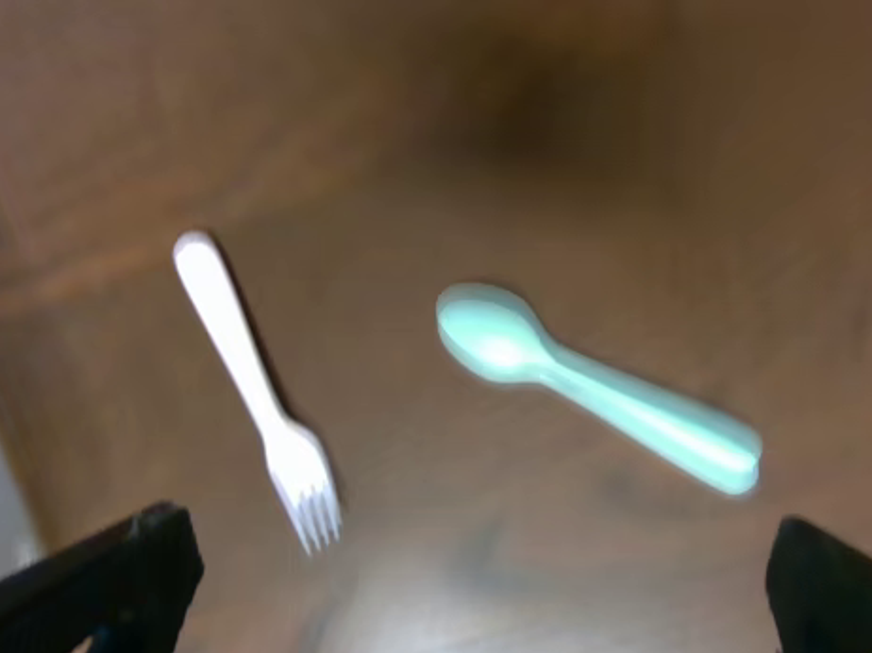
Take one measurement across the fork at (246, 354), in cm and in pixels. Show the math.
Actual span ≈ 16.7 cm
Endpoints: (192, 233), (331, 540)
Span in the image = √((331 - 192)² + (540 - 233)²) = 337 px
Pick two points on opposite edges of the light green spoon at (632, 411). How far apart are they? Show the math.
Actual span ≈ 16.5 cm
Endpoints: (438, 302), (756, 481)
Span in the image = √((756 - 438)² + (481 - 302)²) = 365 px
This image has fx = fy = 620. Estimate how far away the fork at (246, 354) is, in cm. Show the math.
Depth = focal length × actual span / span in the image = 620 × 16.7 / 337 = 30.7 cm
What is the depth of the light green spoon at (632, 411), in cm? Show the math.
Depth = focal length × actual span / span in the image = 620 × 16.5 / 365 = 28.0 cm
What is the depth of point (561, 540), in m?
0.28
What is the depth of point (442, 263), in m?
0.29
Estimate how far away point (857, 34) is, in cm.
28.1
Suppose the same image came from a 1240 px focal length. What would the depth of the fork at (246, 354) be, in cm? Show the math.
Depth = focal length × actual span / span in the image = 1240 × 16.7 / 337 = 61.4 cm
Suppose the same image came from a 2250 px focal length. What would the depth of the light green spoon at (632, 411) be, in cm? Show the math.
Depth = focal length × actual span / span in the image = 2250 × 16.5 / 365 = 101.7 cm
